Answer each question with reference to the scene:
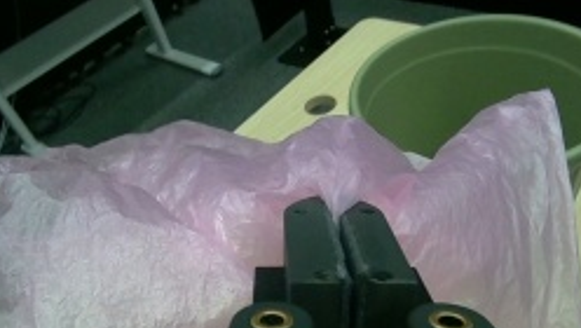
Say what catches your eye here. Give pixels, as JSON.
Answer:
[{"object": "crinkled bag", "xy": [78, 263]}]

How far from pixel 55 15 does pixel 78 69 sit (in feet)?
1.138

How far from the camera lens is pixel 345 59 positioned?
0.862 metres

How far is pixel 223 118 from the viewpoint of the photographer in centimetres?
196.9

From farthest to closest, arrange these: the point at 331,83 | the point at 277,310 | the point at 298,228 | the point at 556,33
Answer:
the point at 331,83, the point at 556,33, the point at 298,228, the point at 277,310

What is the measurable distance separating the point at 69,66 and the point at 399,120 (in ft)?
7.493

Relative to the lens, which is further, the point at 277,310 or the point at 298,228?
the point at 298,228

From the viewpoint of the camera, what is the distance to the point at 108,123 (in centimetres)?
212.8

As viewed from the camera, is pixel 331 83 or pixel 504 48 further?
pixel 331 83

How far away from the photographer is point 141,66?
2.426m

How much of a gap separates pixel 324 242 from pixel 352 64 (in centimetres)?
78.4

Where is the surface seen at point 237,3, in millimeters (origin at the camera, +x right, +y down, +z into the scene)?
(-275, -829, 2697)

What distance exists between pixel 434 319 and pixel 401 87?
0.467 m

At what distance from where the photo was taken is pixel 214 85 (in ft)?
7.072

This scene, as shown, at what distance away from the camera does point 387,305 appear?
79mm

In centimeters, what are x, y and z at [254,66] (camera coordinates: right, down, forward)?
(-15.5, -41.0, 219.2)

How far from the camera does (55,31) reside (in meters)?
2.042

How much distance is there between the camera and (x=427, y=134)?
1.805ft
